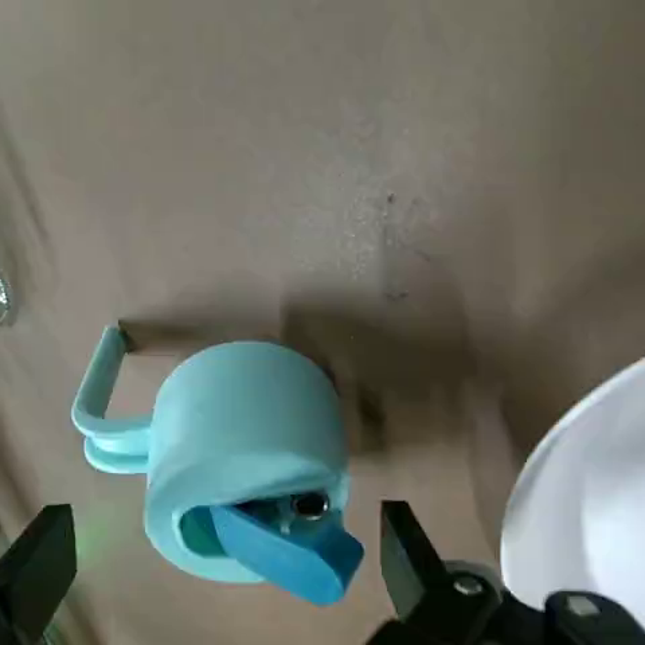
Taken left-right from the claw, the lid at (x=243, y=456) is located 0.4 cm right.
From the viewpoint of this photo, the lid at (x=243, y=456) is 13.6 cm away.
